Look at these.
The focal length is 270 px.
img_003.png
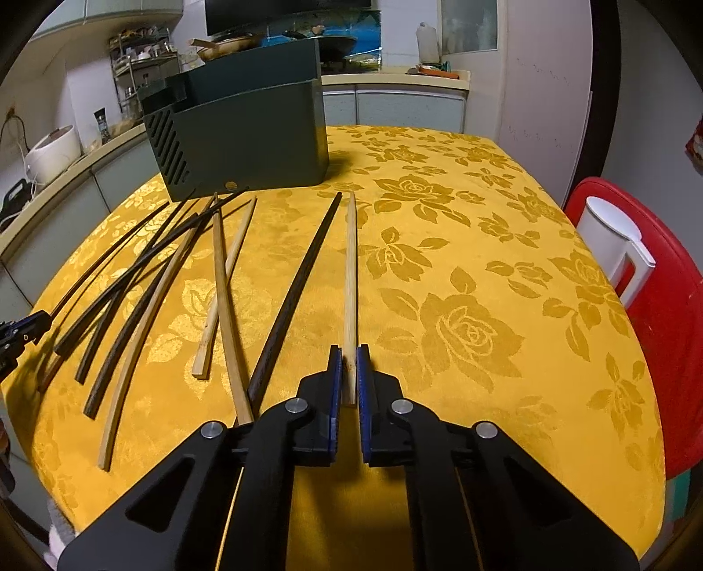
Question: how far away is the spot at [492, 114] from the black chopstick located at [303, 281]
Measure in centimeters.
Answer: 74.3

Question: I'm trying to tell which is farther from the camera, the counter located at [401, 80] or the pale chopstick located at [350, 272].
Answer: counter

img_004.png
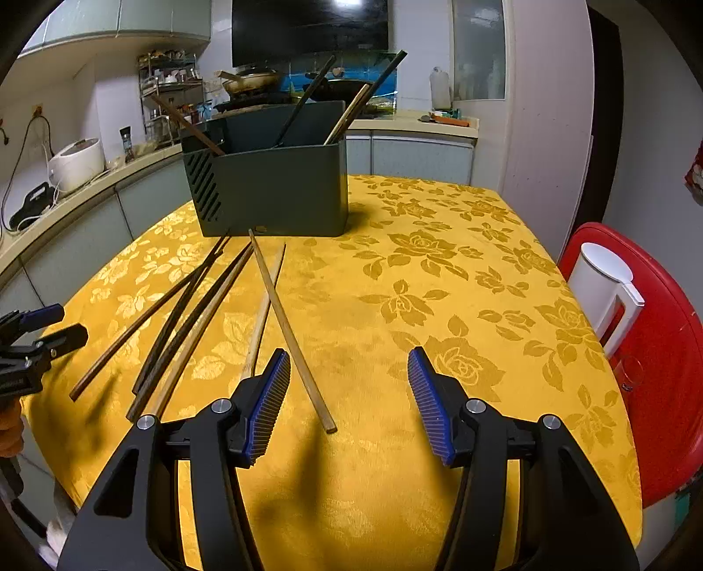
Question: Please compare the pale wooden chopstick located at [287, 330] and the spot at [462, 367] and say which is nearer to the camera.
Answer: spot at [462, 367]

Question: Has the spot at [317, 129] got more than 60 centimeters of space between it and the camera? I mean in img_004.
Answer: No.

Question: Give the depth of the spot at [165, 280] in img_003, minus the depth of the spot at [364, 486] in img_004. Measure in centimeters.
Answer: 6.0

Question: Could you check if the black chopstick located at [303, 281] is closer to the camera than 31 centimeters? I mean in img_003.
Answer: Yes.

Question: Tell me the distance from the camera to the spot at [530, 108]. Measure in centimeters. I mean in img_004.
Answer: 48.8

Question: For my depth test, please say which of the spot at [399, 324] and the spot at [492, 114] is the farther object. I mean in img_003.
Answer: spot at [492, 114]

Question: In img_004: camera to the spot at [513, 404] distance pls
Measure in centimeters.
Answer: 14.6

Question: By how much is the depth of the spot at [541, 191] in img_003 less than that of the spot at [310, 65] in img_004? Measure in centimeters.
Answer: 83.8

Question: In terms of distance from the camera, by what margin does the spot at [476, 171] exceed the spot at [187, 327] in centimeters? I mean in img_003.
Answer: 14.9

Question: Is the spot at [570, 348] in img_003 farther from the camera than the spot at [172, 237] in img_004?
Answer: No.

